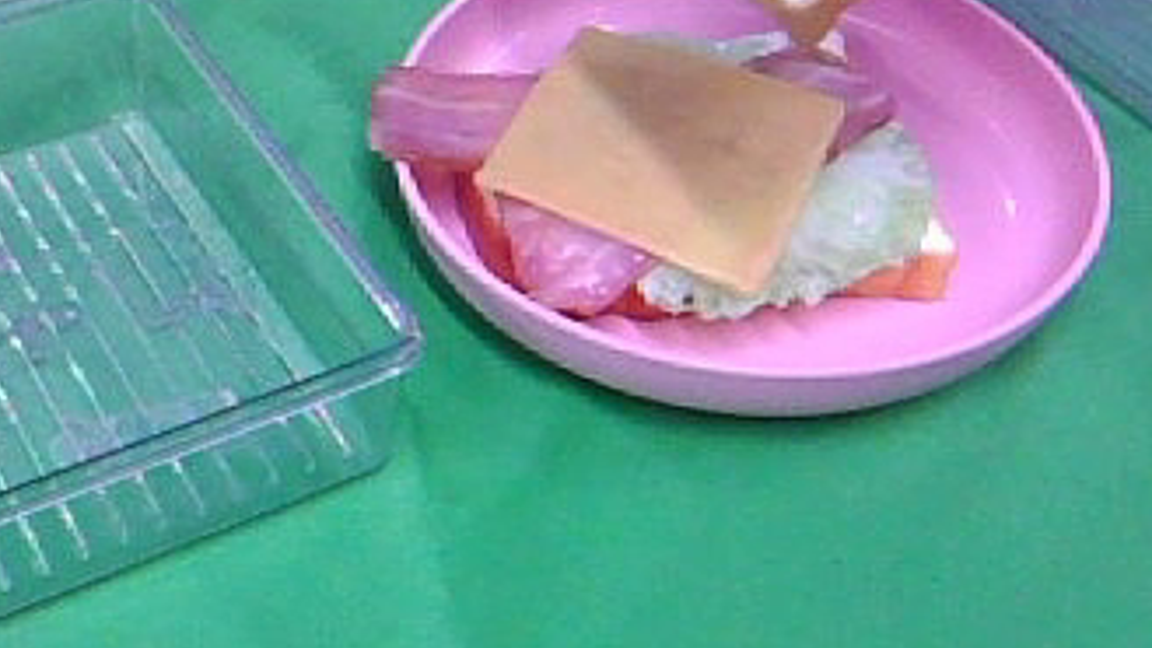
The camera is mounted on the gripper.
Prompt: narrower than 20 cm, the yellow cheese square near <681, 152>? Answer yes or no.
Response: Yes.

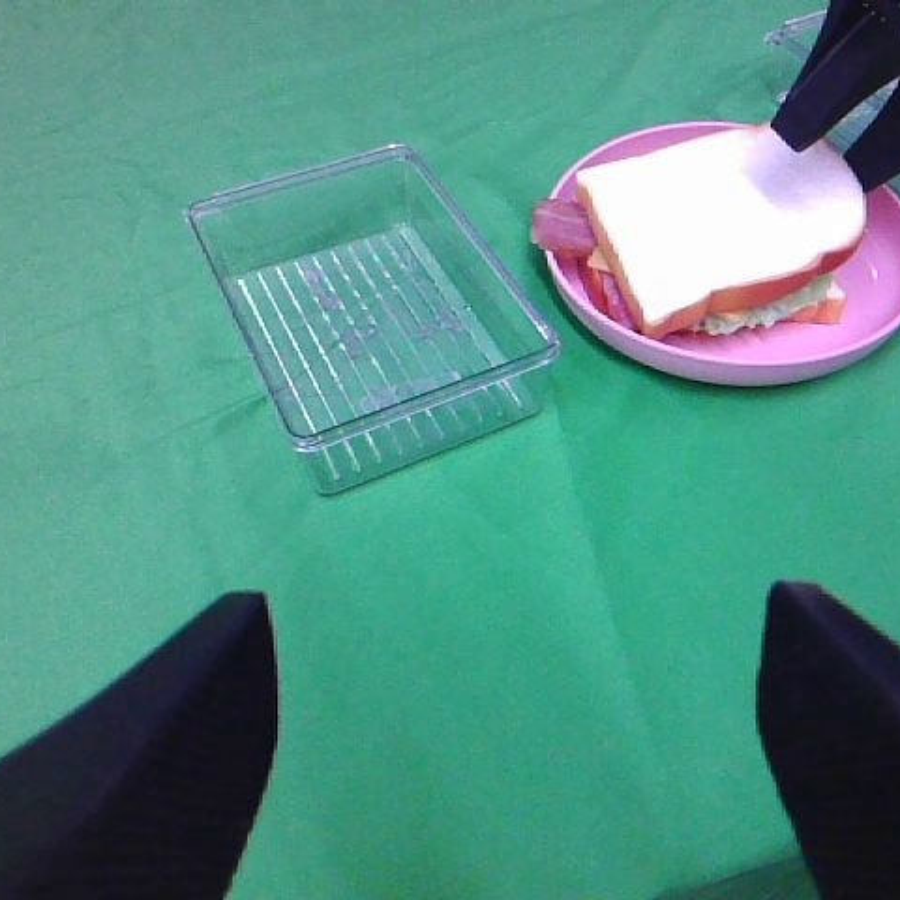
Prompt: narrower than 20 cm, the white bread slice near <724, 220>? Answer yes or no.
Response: Yes.

